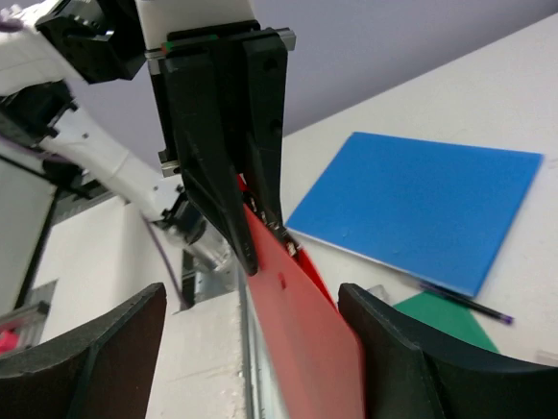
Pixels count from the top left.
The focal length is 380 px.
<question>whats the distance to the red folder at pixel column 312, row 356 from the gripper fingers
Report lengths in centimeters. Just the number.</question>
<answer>5</answer>
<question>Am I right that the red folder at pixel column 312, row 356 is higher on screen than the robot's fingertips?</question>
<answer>no</answer>
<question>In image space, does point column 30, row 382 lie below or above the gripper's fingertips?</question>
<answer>below</answer>
